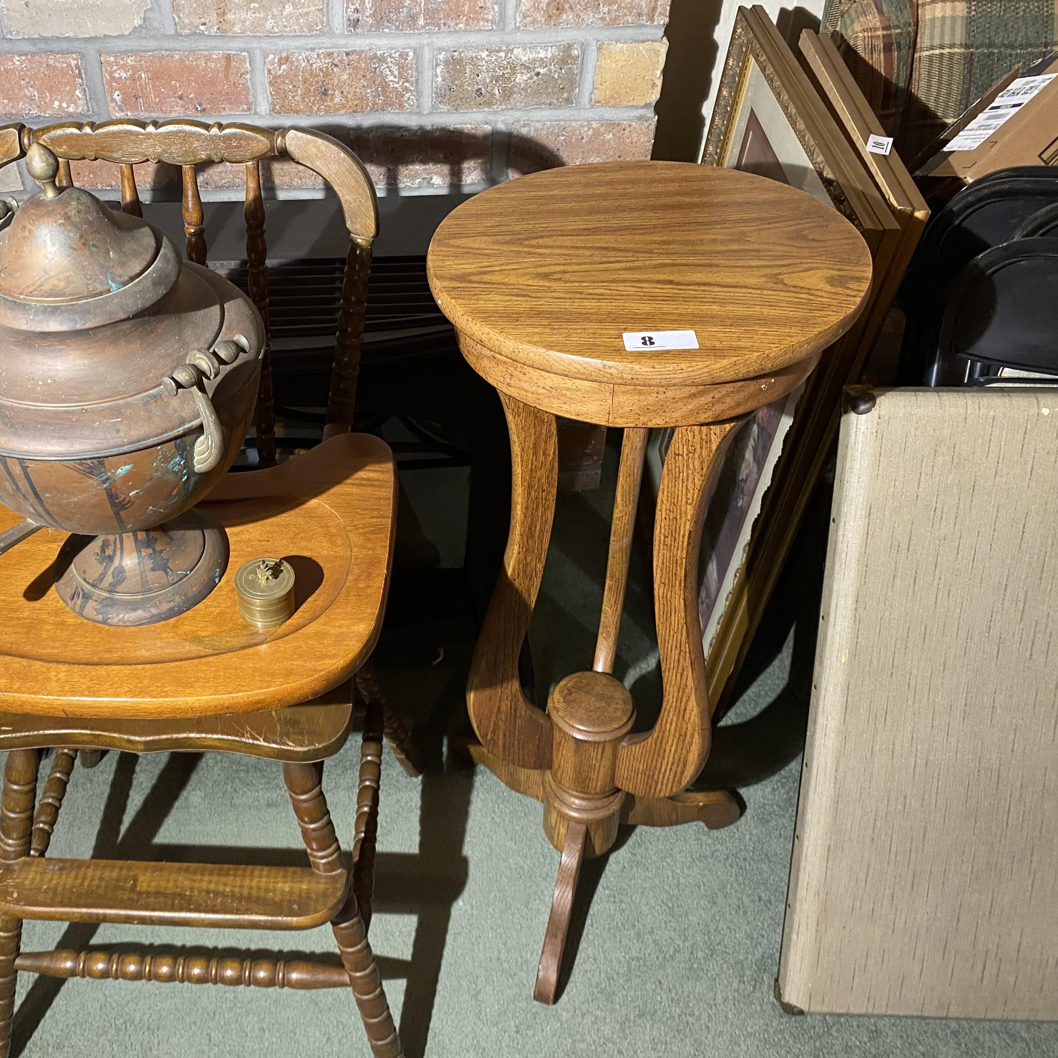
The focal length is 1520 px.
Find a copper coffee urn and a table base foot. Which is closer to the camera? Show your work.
Copper coffee urn: pixel (96, 401), depth ≈ 113.2 cm
Table base foot: pixel (631, 808), depth ≈ 169.1 cm
Comparison: 113.2 < 169.1
Closer to the camera: copper coffee urn
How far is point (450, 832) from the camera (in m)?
1.755
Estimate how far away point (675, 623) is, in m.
1.457
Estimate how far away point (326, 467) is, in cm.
143.1
